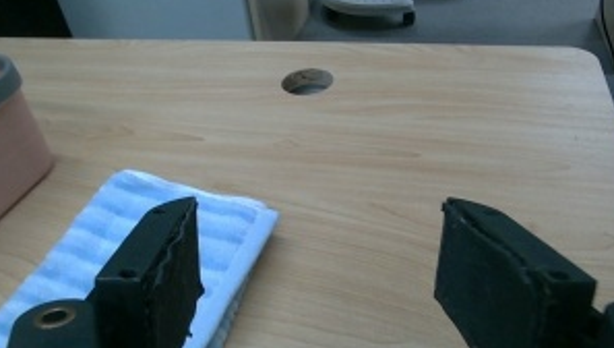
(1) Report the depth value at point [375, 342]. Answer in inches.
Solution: Its depth is about 8.8 in.
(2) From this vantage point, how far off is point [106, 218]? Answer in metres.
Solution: Looks like 0.277 m.
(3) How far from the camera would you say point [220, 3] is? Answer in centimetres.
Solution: Approximately 148.9 cm.
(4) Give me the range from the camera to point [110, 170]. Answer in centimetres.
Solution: Roughly 35.6 cm.
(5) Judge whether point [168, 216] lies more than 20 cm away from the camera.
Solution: no
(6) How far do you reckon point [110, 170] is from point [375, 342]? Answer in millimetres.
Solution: approx 250 mm
